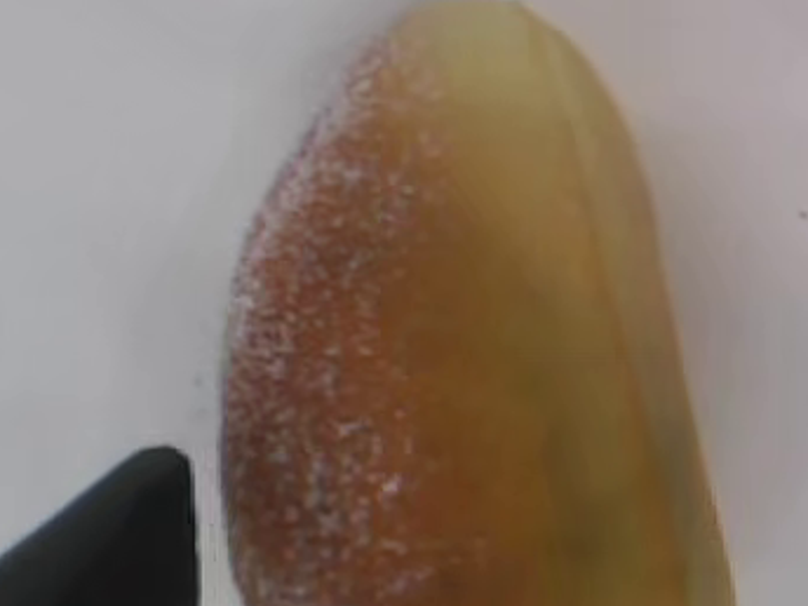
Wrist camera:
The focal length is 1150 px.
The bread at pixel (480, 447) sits 0.4 inches from the gripper's fingertips.
